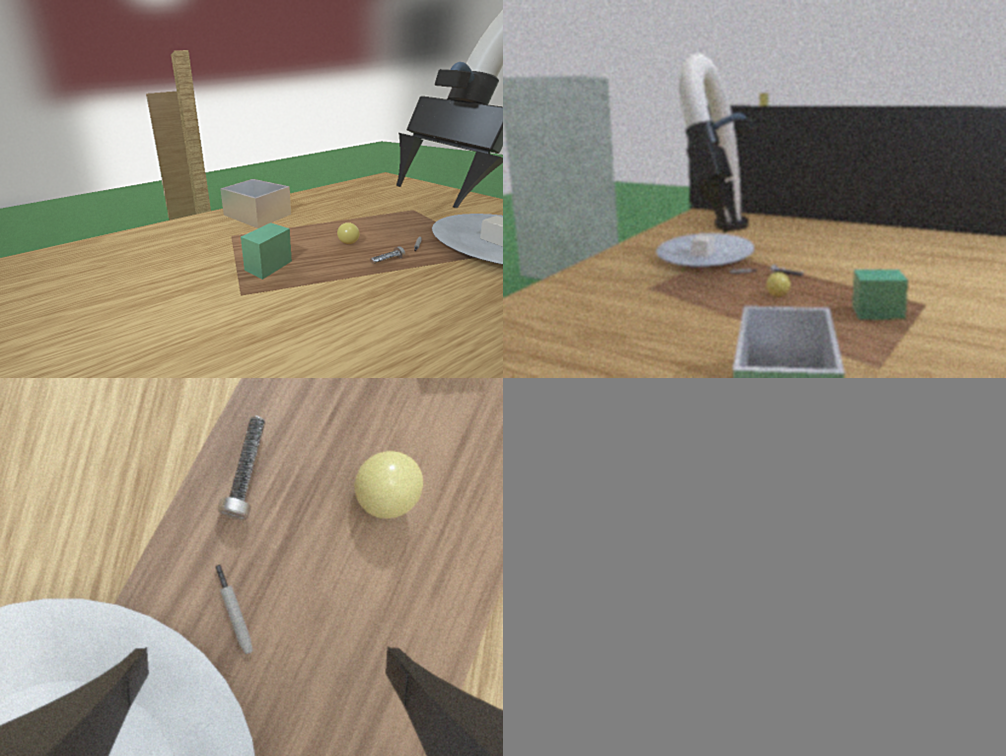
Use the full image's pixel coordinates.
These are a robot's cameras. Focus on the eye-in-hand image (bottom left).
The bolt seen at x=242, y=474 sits 262 millimeters from the camera.
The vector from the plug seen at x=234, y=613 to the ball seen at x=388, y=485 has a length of 114 millimeters.
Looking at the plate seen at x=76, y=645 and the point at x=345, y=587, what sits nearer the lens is the plate seen at x=76, y=645.
